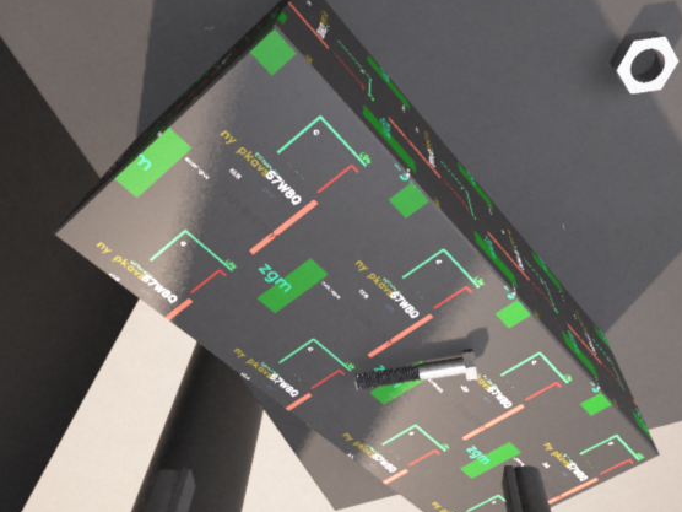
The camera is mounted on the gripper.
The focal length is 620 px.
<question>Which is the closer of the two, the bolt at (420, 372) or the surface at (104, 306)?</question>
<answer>the bolt at (420, 372)</answer>
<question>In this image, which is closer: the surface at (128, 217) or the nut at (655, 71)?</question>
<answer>the surface at (128, 217)</answer>
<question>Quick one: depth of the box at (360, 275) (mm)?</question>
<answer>198 millimeters</answer>
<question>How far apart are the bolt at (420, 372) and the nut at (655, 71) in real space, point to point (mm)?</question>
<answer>143 millimeters</answer>
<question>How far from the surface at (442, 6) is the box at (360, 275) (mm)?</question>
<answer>105 millimeters</answer>
